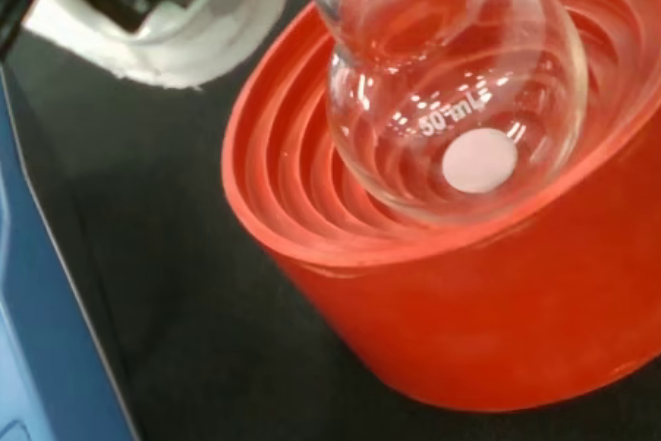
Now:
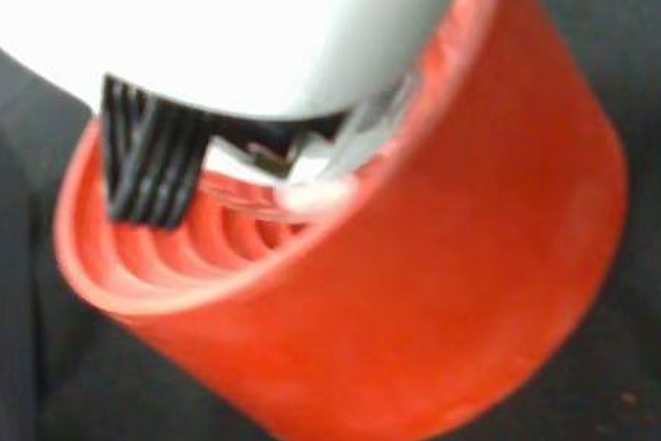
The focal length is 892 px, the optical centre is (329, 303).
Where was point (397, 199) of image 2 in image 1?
[631, 157]
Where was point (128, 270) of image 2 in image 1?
[310, 232]
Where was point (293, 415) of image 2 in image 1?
[467, 370]
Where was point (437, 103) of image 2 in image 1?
out of view
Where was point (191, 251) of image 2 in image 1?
[353, 218]
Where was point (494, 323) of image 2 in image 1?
out of view
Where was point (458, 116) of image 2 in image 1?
out of view
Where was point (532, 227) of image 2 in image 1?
out of view
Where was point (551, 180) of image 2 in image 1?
out of view
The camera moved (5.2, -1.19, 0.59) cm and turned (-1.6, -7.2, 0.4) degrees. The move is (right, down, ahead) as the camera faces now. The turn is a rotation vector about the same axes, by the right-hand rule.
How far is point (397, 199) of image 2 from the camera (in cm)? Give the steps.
Match in image 1: (631, 157)
Lens distortion: small
Without the rotation = (631, 157) rotated by (1.6, 7.2, -0.4) degrees = (763, 120)
Shift in x = 763 - 397 = 366 px
Pixels from centre = 763 - 329 = 434 px
Depth = (focal length * move right - pixels from centre * move ahead) / shift = (892 * 5.2 - 434 * 0.59) / 366 = (4638.4 - 256.06) / 366 = 4382.34 / 366 = 12.0 cm
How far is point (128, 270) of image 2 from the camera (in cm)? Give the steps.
Match in image 1: (310, 232)
Lens distortion: small
Without the rotation = (310, 232) rotated by (1.6, 7.2, -0.4) degrees = (422, 206)
Shift in x = 422 - 128 = 294 px
Pixels from centre = 422 - 329 = 93 px
Depth = (focal length * move right - pixels from centre * move ahead) / shift = (892 * 5.2 - 93 * 0.59) / 294 = (4638.4 - 54.87) / 294 = 4583.53 / 294 = 15.6 cm
